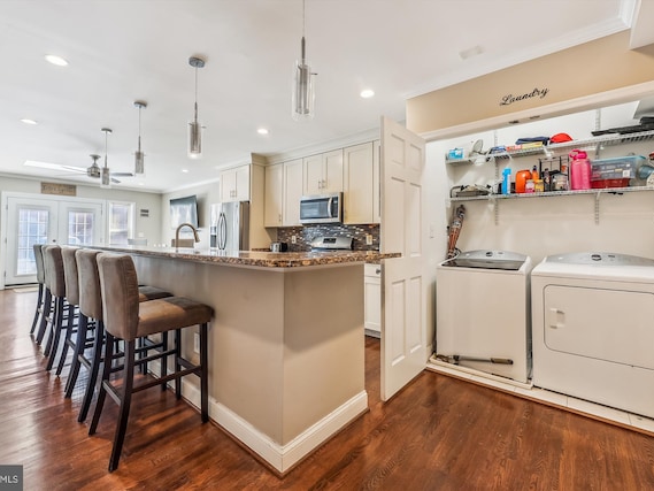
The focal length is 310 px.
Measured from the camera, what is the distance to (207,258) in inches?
60.1

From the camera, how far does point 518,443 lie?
181 cm

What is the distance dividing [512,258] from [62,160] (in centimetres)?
674

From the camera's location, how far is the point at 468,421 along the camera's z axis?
200cm

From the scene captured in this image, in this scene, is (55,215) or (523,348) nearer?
(523,348)

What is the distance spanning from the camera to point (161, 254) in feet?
5.87

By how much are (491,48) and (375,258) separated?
5.66ft

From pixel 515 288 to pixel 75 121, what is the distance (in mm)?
4739

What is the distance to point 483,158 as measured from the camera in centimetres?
299

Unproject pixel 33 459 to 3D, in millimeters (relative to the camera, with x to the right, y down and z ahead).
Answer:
(-1496, 1088, 1501)

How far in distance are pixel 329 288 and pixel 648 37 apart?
231 cm

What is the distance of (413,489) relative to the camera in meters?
1.45

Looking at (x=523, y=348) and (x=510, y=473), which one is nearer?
(x=510, y=473)

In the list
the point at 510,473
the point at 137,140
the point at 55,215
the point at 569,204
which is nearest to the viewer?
the point at 510,473

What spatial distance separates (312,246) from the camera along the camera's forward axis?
15.6 feet

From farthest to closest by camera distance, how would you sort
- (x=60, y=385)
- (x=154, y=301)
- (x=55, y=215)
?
(x=55, y=215), (x=60, y=385), (x=154, y=301)

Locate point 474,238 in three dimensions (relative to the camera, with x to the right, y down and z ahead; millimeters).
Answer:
(1503, -72, 3276)

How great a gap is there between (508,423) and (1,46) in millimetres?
4191

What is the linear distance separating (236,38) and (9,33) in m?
1.46

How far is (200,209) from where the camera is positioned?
7.21 m

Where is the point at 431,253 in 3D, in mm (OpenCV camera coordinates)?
(953, 74, 2910)

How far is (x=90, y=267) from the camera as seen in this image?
71.6 inches
